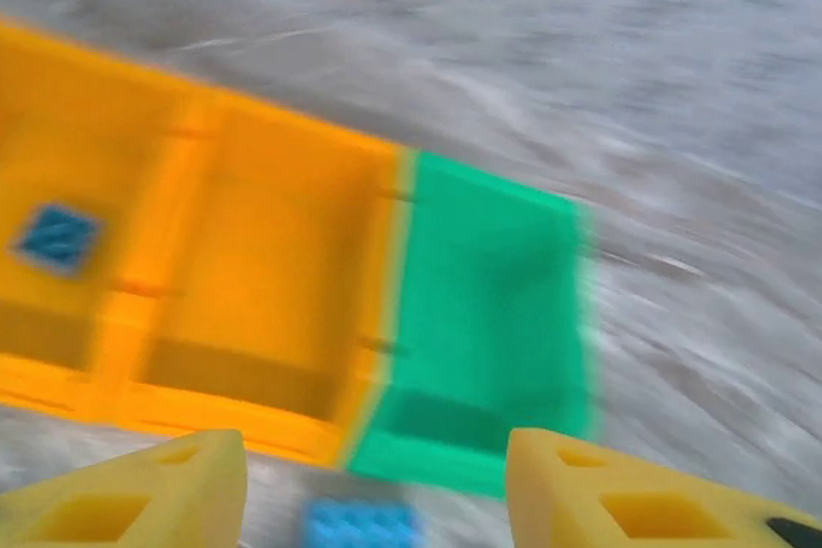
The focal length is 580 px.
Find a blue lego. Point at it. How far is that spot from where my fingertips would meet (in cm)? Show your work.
Where the fingertips would meet: at (375, 461), depth ≈ 9.3 cm
Blue lego: at (357, 536), depth ≈ 30.9 cm
Ahead = object depth - fingertip depth = 30.9 - 9.3 = 21.6 cm
Right of the fingertips ≈ -0.6 cm
Down from the fingertips ≈ 12.2 cm
Total distance = sqrt(ahead^2 + right^2 + down^2) = sqrt(21.6^2 + (-0.6)^2 + 12.2^2) = 24.8 cm
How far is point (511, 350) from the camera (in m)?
0.393
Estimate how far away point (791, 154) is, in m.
0.539
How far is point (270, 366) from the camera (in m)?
0.346
